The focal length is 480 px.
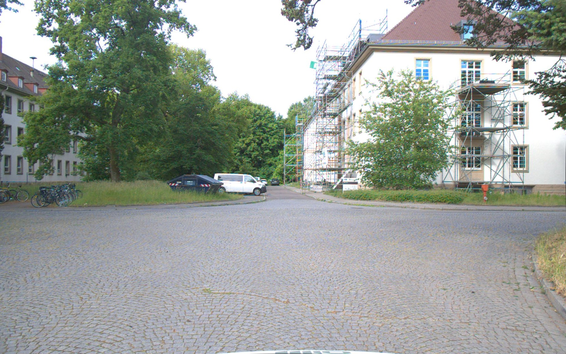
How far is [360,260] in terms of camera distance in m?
8.80

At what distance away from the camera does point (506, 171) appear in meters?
40.4

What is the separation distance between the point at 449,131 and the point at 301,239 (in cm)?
3141

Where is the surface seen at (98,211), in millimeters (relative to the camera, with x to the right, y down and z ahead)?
(-8817, 1640, 22116)

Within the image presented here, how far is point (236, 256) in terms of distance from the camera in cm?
919

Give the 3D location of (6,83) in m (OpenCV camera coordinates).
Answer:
(-34.88, -10.70, 59.06)

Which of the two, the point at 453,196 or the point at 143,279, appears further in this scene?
the point at 453,196

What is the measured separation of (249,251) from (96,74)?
38.9m

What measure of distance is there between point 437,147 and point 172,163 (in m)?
38.8

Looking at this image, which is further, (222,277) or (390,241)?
(390,241)

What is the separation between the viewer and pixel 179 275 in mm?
7361

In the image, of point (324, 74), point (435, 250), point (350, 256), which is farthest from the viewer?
point (324, 74)

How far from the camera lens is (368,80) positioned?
137 ft

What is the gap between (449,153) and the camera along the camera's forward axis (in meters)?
40.0

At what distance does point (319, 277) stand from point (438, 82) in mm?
36189

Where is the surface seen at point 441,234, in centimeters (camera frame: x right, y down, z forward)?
(435, 162, 1347)

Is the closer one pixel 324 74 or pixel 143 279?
pixel 143 279

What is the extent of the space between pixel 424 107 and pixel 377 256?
88.3 ft

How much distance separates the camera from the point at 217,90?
2852 inches

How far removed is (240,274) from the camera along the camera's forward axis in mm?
7480

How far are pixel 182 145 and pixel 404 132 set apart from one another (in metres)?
33.3

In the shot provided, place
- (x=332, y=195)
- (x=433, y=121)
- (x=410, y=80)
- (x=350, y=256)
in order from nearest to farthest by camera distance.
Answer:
(x=350, y=256), (x=433, y=121), (x=410, y=80), (x=332, y=195)

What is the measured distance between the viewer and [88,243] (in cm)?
1109
